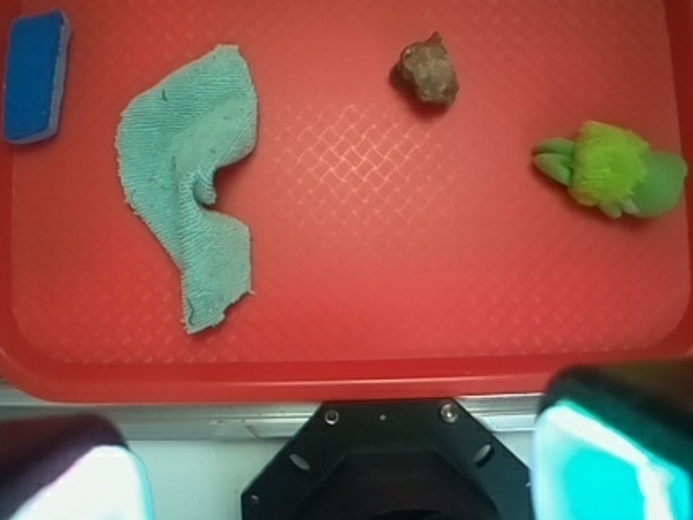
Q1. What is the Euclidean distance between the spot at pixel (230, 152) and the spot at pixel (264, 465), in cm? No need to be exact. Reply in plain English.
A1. About 17 cm, straight-line.

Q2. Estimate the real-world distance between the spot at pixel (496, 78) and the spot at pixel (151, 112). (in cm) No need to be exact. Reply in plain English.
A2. ~19 cm

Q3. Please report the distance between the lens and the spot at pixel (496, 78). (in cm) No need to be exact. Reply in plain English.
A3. It's roughly 30 cm from the lens.

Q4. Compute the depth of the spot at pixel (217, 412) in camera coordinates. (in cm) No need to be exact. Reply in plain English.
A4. Approximately 29 cm.

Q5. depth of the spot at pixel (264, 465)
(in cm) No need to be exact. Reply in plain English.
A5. I'd estimate 28 cm.

